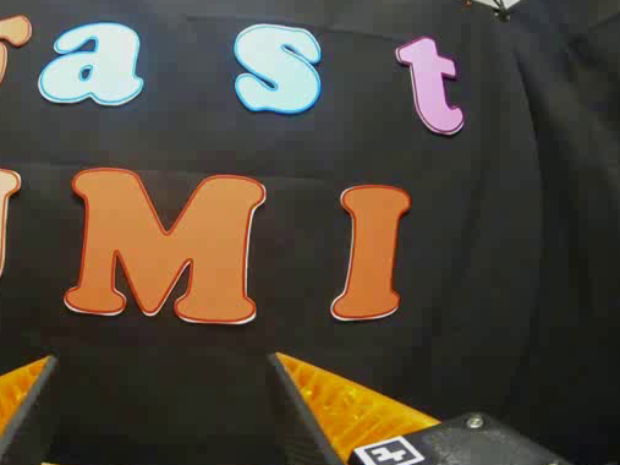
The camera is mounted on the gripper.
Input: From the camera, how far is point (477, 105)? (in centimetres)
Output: 93.3 cm
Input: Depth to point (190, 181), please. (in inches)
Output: 28.6 in
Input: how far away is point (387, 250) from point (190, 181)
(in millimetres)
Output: 433 mm
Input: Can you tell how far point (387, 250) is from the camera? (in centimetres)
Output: 83.7 cm
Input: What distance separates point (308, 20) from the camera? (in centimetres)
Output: 81.5 cm
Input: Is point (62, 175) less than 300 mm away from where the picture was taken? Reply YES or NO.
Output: NO
